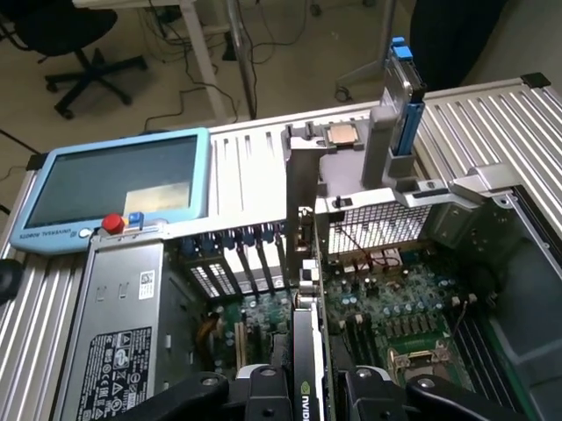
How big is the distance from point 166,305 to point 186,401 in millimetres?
233

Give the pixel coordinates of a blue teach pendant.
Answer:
(115, 188)

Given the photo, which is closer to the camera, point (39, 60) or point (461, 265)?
point (461, 265)

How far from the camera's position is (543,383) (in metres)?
0.323

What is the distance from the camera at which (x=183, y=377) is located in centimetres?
32.2

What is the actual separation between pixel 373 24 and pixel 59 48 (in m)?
2.003

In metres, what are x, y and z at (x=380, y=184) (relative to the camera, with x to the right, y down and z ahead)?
(0.159, -0.048, 0.547)

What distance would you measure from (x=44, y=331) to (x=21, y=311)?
58mm

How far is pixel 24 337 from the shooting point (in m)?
0.461

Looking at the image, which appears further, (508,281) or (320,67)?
(320,67)

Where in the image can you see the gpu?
[307, 337]

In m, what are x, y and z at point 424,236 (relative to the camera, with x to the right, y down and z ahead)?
(0.177, 0.027, 0.423)

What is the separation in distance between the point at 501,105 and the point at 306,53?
191.8 centimetres

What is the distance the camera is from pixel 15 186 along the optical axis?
6.038 ft

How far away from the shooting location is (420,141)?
1.971ft

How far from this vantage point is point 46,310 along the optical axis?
1.577 feet

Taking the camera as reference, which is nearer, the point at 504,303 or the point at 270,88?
the point at 504,303

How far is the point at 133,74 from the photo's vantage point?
2.366 metres

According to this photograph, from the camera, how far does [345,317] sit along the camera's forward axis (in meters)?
0.415
